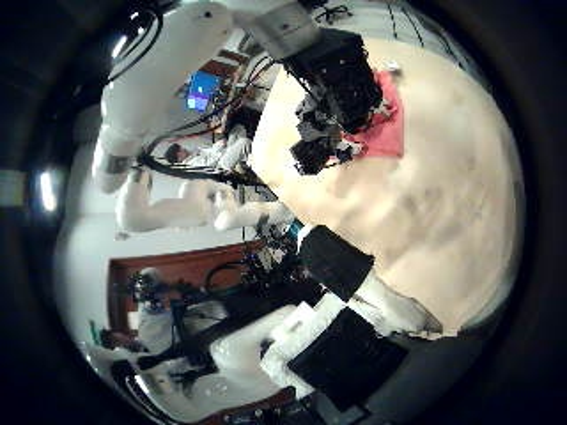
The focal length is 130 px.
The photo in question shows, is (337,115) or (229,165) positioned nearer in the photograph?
(337,115)

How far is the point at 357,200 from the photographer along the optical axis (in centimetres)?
33.0

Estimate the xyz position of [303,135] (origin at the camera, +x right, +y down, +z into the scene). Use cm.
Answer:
(4.8, -14.4, 23.8)

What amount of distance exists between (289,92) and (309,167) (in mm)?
522

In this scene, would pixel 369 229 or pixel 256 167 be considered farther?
pixel 256 167

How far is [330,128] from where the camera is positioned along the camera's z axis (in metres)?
0.210

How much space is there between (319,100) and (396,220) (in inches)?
11.94

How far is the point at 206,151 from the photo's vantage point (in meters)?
1.465

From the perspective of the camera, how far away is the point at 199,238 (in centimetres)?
154.8

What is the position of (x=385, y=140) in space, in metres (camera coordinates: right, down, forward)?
(0.249, -0.161, 0.238)

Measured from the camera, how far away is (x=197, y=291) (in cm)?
56.8

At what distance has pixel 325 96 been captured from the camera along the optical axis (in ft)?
0.461

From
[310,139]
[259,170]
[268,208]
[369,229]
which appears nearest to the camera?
[310,139]

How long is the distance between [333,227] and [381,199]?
6.37 inches

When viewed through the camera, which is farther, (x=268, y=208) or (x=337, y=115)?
(x=268, y=208)

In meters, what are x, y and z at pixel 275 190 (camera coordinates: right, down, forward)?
(-0.018, -0.085, 0.606)

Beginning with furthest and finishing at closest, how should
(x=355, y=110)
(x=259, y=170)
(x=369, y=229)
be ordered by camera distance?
(x=259, y=170), (x=369, y=229), (x=355, y=110)

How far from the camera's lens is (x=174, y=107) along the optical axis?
1.453 metres

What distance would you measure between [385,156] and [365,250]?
0.814 ft

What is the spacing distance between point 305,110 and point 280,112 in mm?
430

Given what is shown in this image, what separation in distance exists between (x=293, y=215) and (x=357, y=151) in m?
0.384

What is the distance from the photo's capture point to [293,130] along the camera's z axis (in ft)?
1.628

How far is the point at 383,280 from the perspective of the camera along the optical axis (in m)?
0.261
